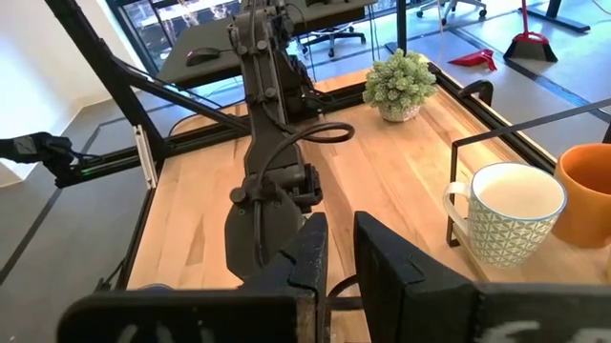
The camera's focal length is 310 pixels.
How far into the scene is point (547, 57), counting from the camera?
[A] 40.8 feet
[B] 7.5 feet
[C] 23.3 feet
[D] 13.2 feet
B
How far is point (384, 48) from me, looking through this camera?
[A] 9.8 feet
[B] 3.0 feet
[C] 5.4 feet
A
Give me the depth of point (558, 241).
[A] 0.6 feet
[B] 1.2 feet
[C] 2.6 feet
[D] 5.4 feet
B
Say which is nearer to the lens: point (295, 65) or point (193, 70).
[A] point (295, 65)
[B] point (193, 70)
A
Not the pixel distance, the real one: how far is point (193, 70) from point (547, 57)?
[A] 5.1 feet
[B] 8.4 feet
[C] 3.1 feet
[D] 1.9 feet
B
